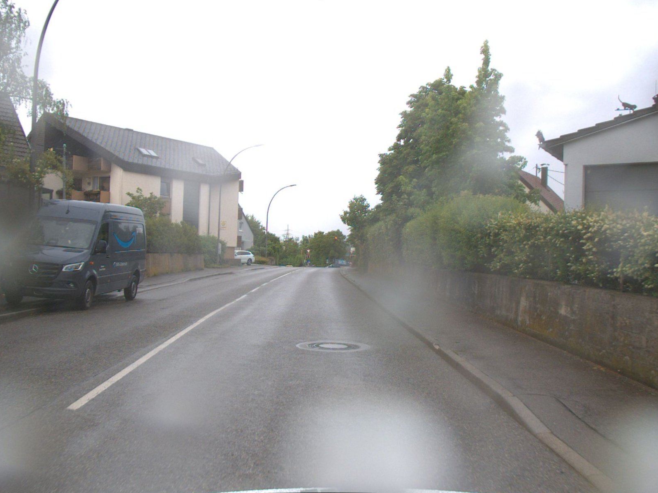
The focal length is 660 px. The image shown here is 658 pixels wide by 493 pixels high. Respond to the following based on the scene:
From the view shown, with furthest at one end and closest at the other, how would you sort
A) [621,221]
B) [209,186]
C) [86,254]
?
[209,186] → [86,254] → [621,221]

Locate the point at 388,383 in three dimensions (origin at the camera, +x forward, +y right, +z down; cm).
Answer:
(756, 67, 149)

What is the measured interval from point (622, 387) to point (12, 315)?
12.9 m

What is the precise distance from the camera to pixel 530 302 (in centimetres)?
1124

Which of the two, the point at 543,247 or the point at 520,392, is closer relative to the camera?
the point at 520,392

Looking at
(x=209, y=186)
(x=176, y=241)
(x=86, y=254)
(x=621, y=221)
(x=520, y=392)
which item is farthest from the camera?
(x=209, y=186)

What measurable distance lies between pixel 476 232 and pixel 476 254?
49cm

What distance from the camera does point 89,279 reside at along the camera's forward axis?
15791 millimetres

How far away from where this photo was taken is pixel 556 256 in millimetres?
10254

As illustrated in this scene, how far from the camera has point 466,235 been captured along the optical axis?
1501cm

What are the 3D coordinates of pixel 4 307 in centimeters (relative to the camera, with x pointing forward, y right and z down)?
(1538, -757, 135)

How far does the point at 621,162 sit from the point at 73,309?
12.7 metres

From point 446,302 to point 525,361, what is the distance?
29.4ft

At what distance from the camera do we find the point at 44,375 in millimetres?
7805

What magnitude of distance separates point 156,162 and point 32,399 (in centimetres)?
5217

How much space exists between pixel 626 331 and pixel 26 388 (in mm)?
6774

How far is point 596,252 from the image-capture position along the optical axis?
9.08m

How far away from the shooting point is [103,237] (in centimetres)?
1727

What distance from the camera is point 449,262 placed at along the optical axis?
1744 centimetres

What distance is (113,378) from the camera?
25.1 ft

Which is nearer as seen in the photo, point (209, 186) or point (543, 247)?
point (543, 247)

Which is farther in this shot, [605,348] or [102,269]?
[102,269]

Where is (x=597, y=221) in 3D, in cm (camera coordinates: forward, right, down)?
(856, 344, -30)
